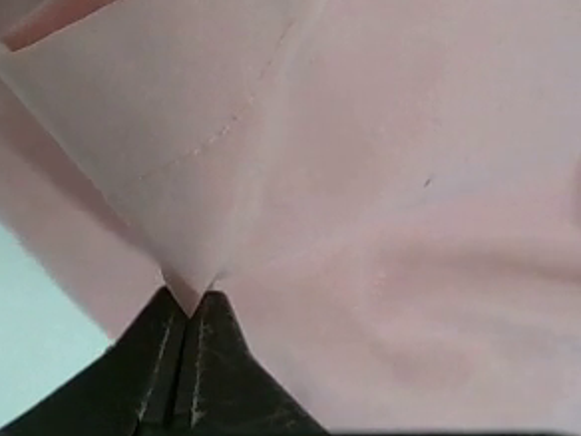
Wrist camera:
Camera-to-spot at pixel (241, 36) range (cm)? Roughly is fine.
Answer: 21 cm
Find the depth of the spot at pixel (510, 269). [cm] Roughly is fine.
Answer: 31 cm
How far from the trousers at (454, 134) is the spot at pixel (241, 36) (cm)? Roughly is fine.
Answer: 9 cm
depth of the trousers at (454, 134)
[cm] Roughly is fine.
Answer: 27 cm
